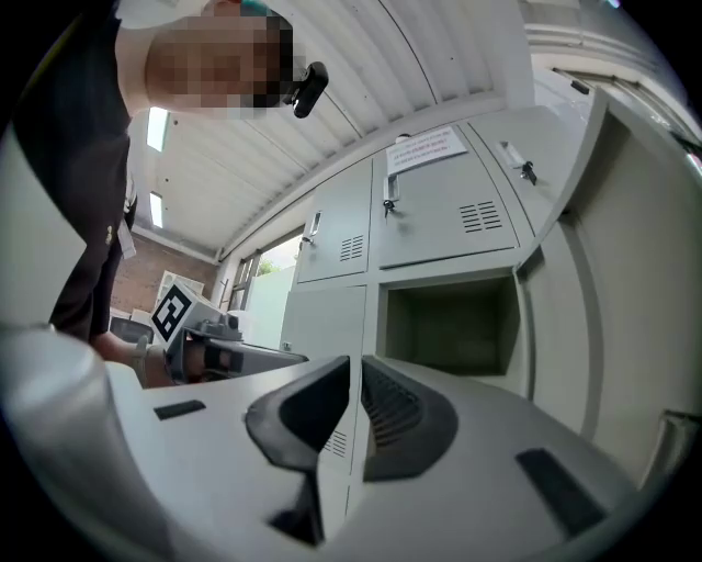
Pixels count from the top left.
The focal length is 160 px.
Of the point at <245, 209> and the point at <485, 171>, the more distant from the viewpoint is the point at <245, 209>.
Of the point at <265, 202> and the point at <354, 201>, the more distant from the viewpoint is the point at <265, 202>.
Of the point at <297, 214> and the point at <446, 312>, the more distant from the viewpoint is the point at <297, 214>.
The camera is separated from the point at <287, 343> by 41.5 cm.
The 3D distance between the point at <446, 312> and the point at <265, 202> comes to 268.6 cm.
